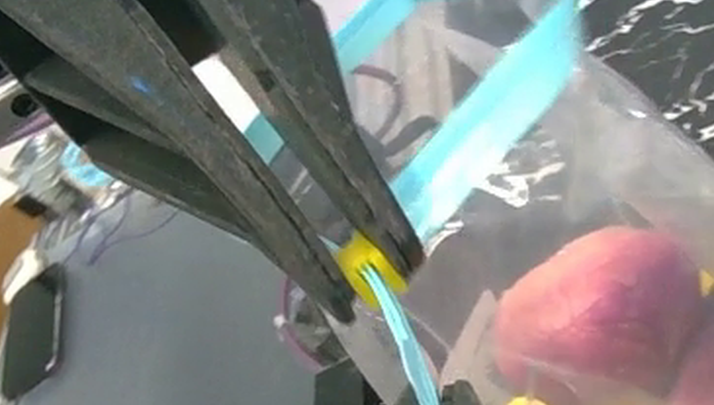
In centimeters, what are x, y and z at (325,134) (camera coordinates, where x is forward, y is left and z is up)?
(14.2, 0.5, 1.1)

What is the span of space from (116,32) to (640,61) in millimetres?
445

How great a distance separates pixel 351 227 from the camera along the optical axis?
0.15 meters

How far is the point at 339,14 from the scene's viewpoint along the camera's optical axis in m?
0.79

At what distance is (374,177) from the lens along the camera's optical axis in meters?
0.14

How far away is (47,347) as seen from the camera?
2.737 ft

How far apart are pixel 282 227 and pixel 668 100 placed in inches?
15.71

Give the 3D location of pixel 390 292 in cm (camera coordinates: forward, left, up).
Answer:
(14.6, -0.6, -1.6)

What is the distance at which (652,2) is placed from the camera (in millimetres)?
547

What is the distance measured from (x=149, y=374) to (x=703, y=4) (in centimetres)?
49.8

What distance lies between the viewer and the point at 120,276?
835 millimetres

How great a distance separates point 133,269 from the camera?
2.704ft

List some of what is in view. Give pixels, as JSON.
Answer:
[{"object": "zipper", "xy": [490, 134]}]

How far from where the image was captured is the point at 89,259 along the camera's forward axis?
90.2 cm
